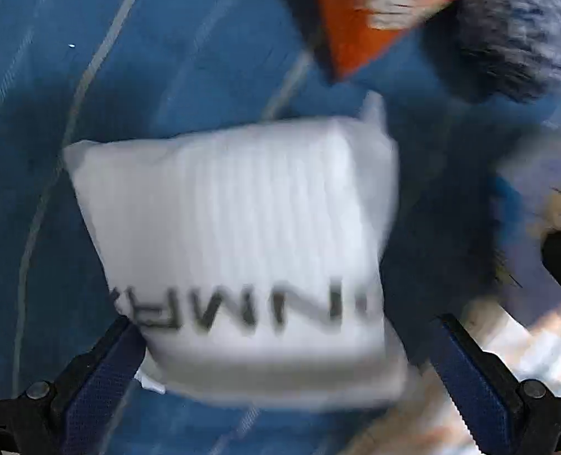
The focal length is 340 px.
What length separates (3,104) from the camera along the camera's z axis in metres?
0.077

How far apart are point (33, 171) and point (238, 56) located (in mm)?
73

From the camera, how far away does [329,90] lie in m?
0.092

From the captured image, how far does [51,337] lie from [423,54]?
0.549 feet

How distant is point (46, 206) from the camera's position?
9.2 cm

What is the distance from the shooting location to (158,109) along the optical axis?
0.288ft

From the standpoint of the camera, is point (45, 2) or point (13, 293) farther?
point (13, 293)

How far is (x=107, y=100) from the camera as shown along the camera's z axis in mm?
84

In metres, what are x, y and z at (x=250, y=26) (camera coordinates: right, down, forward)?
(-0.009, -0.056, 0.083)

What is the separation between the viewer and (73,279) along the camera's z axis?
0.101 meters

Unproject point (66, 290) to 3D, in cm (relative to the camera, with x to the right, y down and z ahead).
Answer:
(-7.5, 2.3, 10.2)

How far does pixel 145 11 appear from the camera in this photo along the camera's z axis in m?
0.077

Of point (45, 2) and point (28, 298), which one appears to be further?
point (28, 298)

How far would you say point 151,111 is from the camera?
88 millimetres

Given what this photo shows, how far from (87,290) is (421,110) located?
0.412 ft

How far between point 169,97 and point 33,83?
0.047m

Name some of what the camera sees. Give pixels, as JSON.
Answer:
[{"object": "blue striped blanket", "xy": [5, 73]}, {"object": "white soft pack", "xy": [244, 245]}]
